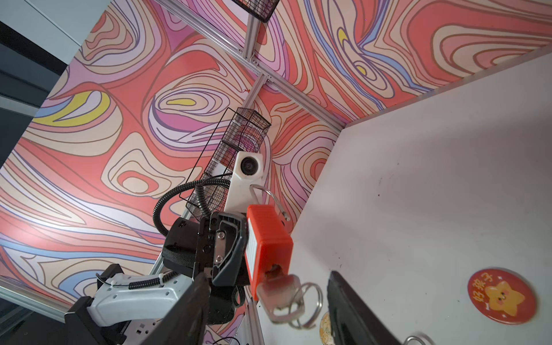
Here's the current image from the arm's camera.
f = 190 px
Between point 362,200 and point 71,320, the one closer to the camera is point 71,320.
Between point 172,57 and point 387,138, the one closer to the camera is point 387,138.
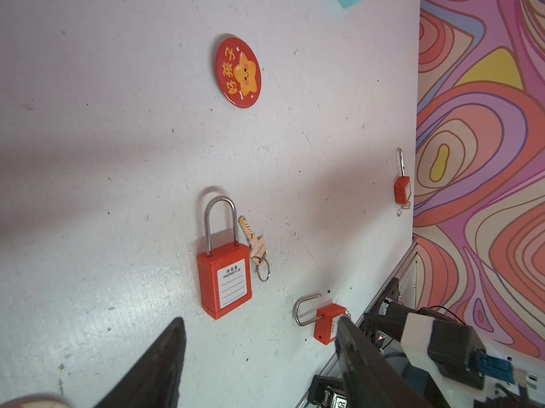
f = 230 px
Between point 336,126 and point 451,130, the one closer to the camera is point 336,126.
Between point 405,196 and point 84,256, the one closer to the camera is point 84,256.
